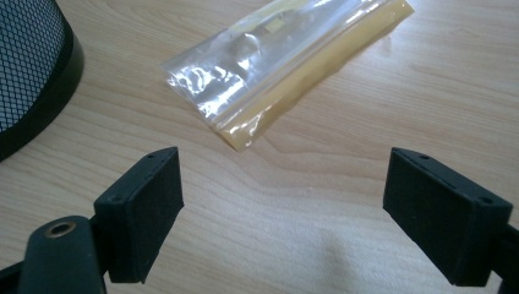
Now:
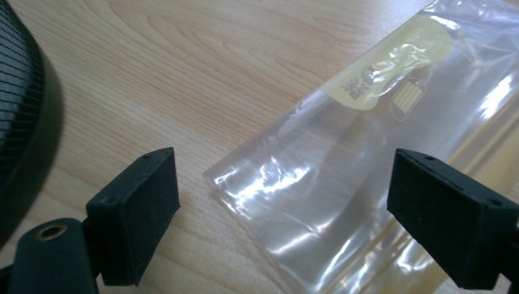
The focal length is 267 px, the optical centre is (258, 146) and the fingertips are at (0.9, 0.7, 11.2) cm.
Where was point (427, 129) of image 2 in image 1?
[285, 39]
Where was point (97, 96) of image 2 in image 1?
[102, 49]
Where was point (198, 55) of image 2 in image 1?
[162, 24]
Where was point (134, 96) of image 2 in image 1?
[123, 47]
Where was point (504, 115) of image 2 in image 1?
[336, 29]
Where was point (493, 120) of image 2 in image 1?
[328, 32]
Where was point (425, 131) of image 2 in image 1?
[284, 40]
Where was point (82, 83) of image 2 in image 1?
[93, 44]
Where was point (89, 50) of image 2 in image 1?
[96, 28]
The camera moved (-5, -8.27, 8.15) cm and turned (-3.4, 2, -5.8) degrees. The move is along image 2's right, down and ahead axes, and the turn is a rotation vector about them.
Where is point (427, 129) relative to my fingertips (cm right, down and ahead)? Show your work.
Same point in image 1: (285, 39)
Lens distortion: small
Without the rotation = (285, 39) rotated by (3.4, -2, 5.8) degrees = (288, 24)
Shift in x = 288 - 427 = -139 px
Pixels from centre = 288 - 258 = 30 px
Depth = (focal length * move right - pixels from centre * move ahead) / shift = (267 * (-5) - 30 * 8.15) / (-139) = (-1335 - 244.5) / (-139) = -1579.5 / (-139) = 11.4 cm
Right of the camera = (x - centre x) * depth / focal length = (427 - 258) * 11.4 / 267 = 7.2 cm
Down from the camera = (y - centre y) * depth / focal length = (129 - 146) * 11.4 / 267 = -0.7 cm
From the fingertips = (right, down, depth) - fingertips = (7.2, -0.7, 11.4) - (0.9, 0.7, 11.2) = (6.3, -1.4, 0.2) cm
Would closing now pinch that exact spot? no
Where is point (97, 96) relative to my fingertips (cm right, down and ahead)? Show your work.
Same point in image 1: (102, 49)
Lens distortion: small
Without the rotation = (102, 49) rotated by (3.4, -2, 5.8) degrees = (97, 12)
Shift in y = 12 - 96 = -84 px
Pixels from centre = 12 - 146 = -134 px
Depth = (focal length * move down - pixels from centre * move ahead) / shift = (267 * (-8.27) - (-134) * 8.15) / (-84) = (-2208.09 - (-1092.1)) / (-84) = -1115.99 / (-84) = 13.3 cm
Right of the camera = (x - centre x) * depth / focal length = (97 - 258) * 13.3 / 267 = -8.0 cm
Down from the camera = (y - centre y) * depth / focal length = (96 - 146) * 13.3 / 267 = -2.5 cm
From the fingertips = (right, down, depth) - fingertips = (-8.0, -2.5, 13.3) - (0.9, 0.7, 11.2) = (-8.9, -3.2, 2.1) cm
Would closing now pinch that exact spot? no
